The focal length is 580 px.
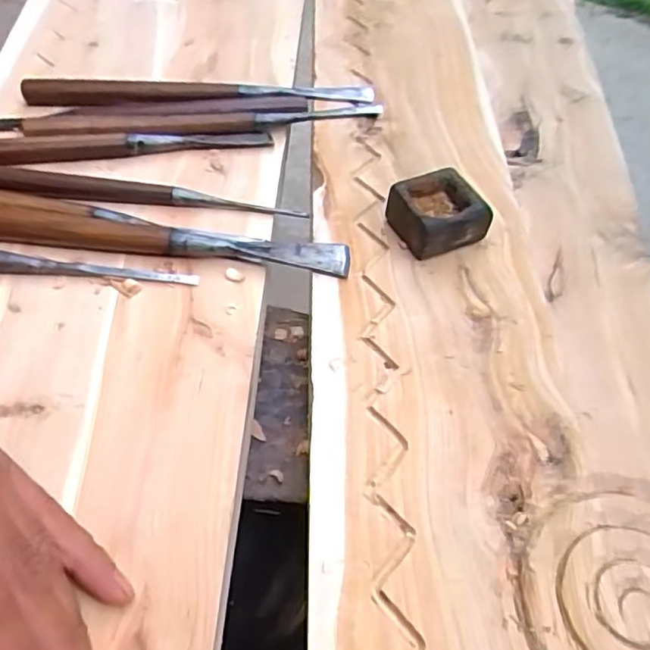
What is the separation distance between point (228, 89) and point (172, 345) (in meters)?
0.23

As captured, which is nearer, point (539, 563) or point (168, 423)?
point (539, 563)

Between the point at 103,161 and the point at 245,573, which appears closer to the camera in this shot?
the point at 245,573

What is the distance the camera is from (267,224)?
1.273 feet

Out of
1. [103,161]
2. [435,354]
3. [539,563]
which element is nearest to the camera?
[539,563]

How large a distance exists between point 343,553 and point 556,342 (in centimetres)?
16.8

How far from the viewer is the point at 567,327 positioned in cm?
33.2

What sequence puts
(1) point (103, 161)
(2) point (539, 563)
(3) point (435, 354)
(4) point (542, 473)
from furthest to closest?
1. (1) point (103, 161)
2. (3) point (435, 354)
3. (4) point (542, 473)
4. (2) point (539, 563)

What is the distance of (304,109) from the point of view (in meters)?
0.44

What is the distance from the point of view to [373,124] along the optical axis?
1.443 feet

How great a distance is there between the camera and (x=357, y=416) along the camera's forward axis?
0.961 feet

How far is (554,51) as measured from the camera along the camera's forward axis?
1.721 feet

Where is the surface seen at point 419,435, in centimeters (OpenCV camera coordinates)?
(4.7, 5.5, 28.7)

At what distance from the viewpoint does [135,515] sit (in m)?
0.26

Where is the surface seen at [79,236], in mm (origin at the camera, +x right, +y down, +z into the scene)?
(-146, -52, 345)

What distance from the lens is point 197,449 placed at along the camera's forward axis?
0.28 m

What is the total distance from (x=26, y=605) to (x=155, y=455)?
0.09 metres

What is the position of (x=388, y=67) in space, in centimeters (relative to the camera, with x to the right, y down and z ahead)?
(5.5, -22.3, 50.3)

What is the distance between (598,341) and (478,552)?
0.14 meters

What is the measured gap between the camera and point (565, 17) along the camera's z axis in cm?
55.8

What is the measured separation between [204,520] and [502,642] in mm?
135

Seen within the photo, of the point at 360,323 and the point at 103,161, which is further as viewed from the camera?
the point at 103,161

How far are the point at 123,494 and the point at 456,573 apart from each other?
15.3 centimetres
